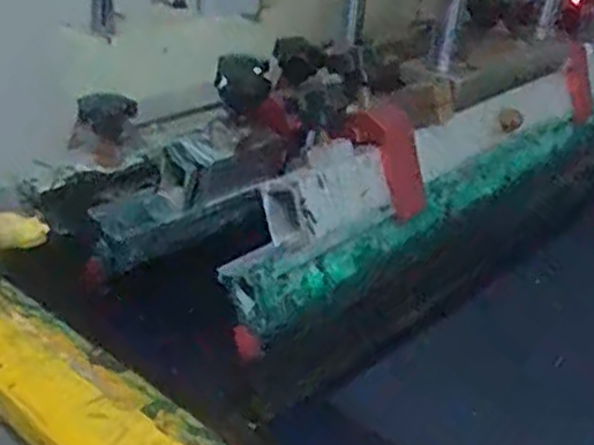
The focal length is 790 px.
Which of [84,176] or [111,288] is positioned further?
[84,176]

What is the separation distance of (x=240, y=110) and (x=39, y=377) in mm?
231

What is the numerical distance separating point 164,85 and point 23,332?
1.212ft

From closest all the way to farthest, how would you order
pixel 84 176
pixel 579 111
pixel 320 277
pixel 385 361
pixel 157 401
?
pixel 157 401
pixel 320 277
pixel 385 361
pixel 84 176
pixel 579 111

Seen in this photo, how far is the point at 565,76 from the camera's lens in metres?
0.69

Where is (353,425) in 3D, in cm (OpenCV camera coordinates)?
(3.7, 13.3, 51.5)

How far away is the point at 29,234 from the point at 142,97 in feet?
0.77

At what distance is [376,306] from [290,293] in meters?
0.09

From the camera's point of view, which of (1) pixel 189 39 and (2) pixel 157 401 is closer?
(2) pixel 157 401

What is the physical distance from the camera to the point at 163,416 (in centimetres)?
41.7

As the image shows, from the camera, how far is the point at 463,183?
585mm

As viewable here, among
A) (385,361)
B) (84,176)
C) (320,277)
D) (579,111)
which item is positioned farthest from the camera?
(579,111)

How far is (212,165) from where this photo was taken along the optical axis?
541 millimetres

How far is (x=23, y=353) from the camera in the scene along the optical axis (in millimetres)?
413

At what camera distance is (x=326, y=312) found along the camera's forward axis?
0.49 meters

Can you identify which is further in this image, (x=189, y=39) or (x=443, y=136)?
(x=189, y=39)

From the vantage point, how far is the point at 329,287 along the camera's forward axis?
48.3 centimetres

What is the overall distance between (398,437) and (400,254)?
124 millimetres

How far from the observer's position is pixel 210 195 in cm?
55.0

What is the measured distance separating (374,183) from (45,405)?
24.1 centimetres

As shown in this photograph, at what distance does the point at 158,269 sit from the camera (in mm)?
549

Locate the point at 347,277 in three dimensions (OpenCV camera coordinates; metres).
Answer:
(0.032, 0.034, 0.495)

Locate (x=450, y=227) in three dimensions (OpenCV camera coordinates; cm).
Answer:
(11.3, 0.4, 58.6)
